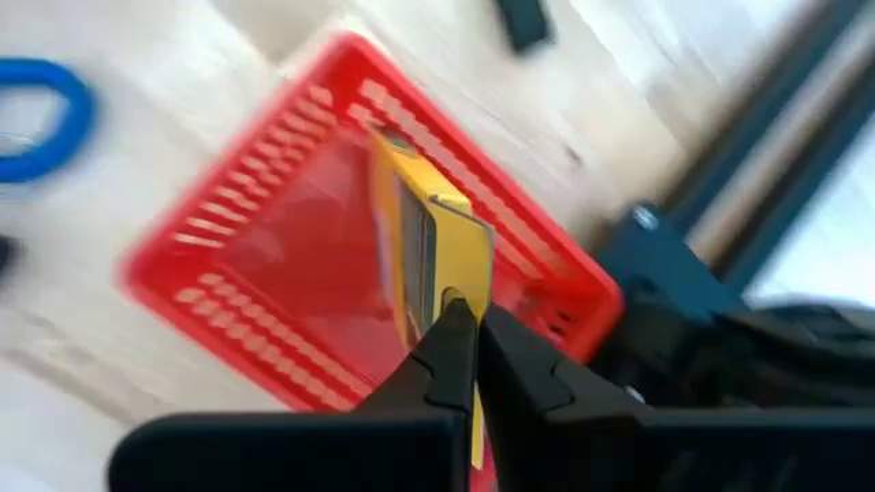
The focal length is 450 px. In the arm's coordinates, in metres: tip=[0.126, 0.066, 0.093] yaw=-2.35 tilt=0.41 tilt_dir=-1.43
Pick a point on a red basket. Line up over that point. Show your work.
Red basket: at (253, 268)
Spot straight below the gripper: (399, 271)
Offset right in the image ~ -0.067 m
Offset up in the image ~ 0.003 m
Image right, in the arm's axes = (cos(yaw), sin(yaw)) = (cos(-2.35), sin(-2.35)) = (-0.703, -0.711)
Image up, in the arm's axes = (-sin(yaw), cos(yaw)) = (0.711, -0.703)
Move = offset right * image right + offset up * image up = -0.067 * (-0.703, -0.711) + 0.003 * (0.711, -0.703) = (0.049, 0.046) m
Goal = tip + move = (0.126, 0.066) + (0.049, 0.046) = (0.175, 0.112) m
Distance to move = sqrt(0.049**2 + 0.046**2) = 0.067 m
Lined up already (within 0.02 m)? 0.067 >= 0.02, so no
